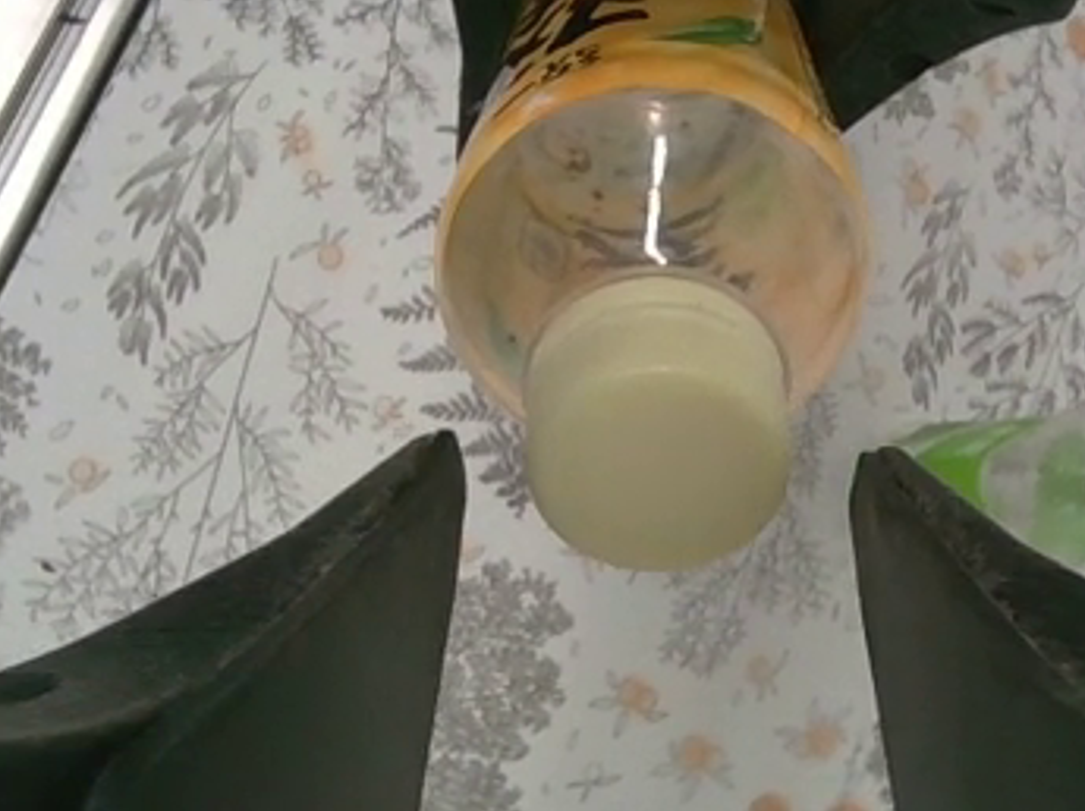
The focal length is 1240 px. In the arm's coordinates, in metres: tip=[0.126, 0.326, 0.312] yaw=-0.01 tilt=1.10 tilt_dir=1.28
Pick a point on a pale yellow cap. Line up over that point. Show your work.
Pale yellow cap: at (655, 425)
Going straight down, the gripper lands at: (647, 474)
Offset right in the image ≈ 0.000 m
Offset up in the image ≈ 0.006 m
Image right, in the arm's axes = (cos(yaw), sin(yaw)) = (cos(-0.01), sin(-0.01)) = (1.000, -0.010)
Image up, in the arm's axes = (-sin(yaw), cos(yaw)) = (0.010, 1.000)
Move = offset right · image right + offset up · image up = 0.000 · (1.000, -0.010) + 0.006 · (0.010, 1.000) = (0.000, 0.006) m
Goal = tip + move = (0.126, 0.326) + (0.000, 0.006) = (0.126, 0.332) m
Length of the move = √(0.000² + 0.006²) = 0.006 m
Lined up to begin with (within 0.02 m)? 0.006 < 0.02, so yes
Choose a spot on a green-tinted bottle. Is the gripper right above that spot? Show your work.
Green-tinted bottle: at (1039, 491)
Going straight down, the gripper lands at: (647, 474)
Offset right in the image ≈ 0.244 m
Offset up in the image ≈ 0.004 m
Image right, in the arm's axes = (cos(yaw), sin(yaw)) = (cos(-0.01), sin(-0.01)) = (1.000, -0.010)
Image up, in the arm's axes = (-sin(yaw), cos(yaw)) = (0.010, 1.000)
Move = offset right · image right + offset up · image up = 0.244 · (1.000, -0.010) + 0.004 · (0.010, 1.000) = (0.244, 0.002) m
Goal = tip + move = (0.126, 0.326) + (0.244, 0.002) = (0.370, 0.328) m
Length of the move = √(0.244² + 0.002²) = 0.244 m
Lined up (within 0.02 m)? 0.244 ≥ 0.02, so no
